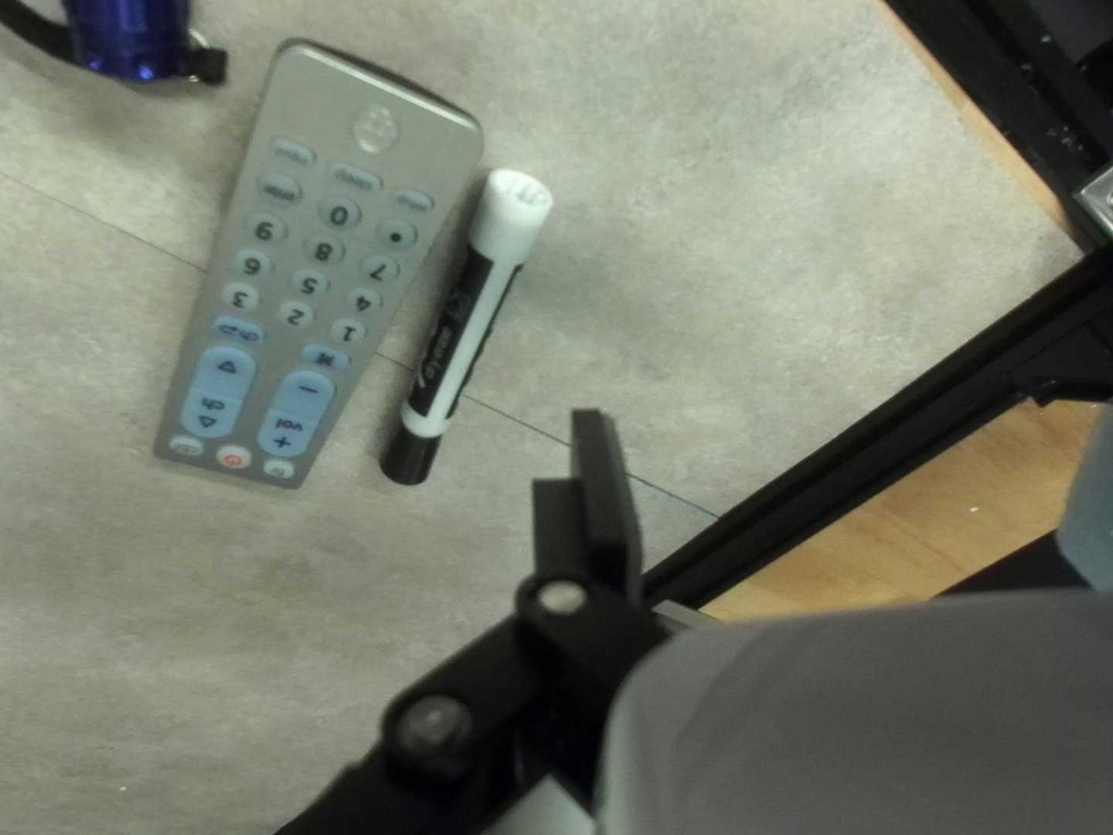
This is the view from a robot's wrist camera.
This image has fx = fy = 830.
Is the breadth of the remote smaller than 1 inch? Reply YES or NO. NO
